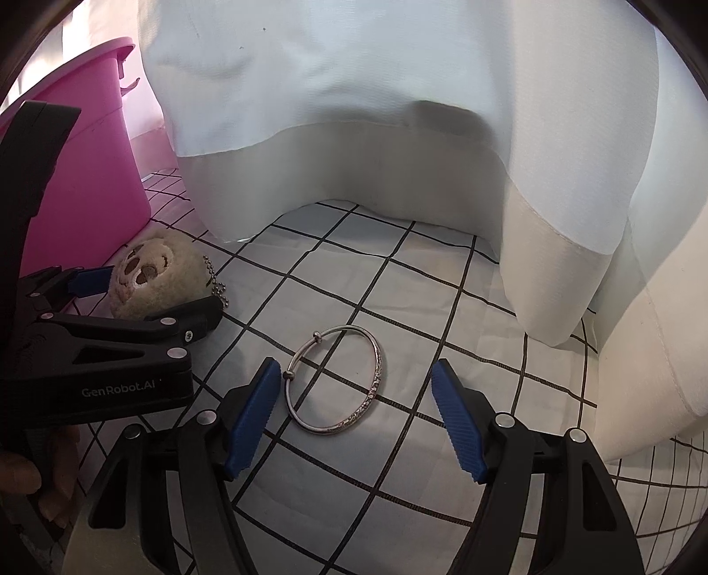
Input: From the viewpoint of this shot, is point (516, 262) under 60 mm away? Answer yes or no.
Output: No.
Input: Which object has the greater depth, point (266, 203) or point (466, 427)?
Output: Point (266, 203).
Input: Which of point (522, 381) and point (448, 187) is at the front, depth-wise?
Output: Point (522, 381).
Input: Judging from the image, how far is point (516, 262) from point (332, 92), in mm?
Output: 161 mm.
Input: What's the camera depth reading for point (299, 225), in mm?
Output: 190 mm.
Input: How far are point (448, 187) and point (522, 381) from each other, in mm?
Output: 132 mm.
Input: Kindly provide the distance between point (299, 225) and point (266, 203). [mm]
Output: 30 mm.
